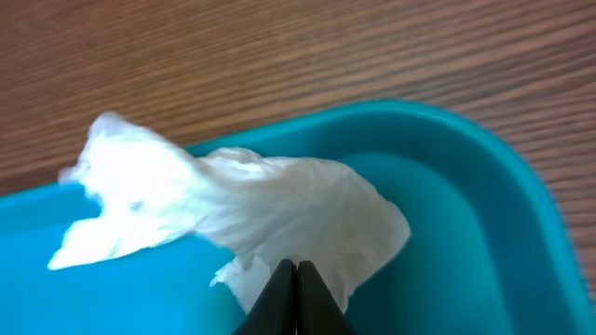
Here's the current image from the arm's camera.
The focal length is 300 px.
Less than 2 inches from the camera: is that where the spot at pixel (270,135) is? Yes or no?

No.

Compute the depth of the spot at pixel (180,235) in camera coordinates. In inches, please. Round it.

5 inches.

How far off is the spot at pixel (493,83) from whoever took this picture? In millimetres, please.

107 millimetres.

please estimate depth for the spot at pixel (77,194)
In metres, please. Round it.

0.12 metres.

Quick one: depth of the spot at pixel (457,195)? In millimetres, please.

100 millimetres.

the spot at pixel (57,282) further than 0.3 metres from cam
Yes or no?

No.

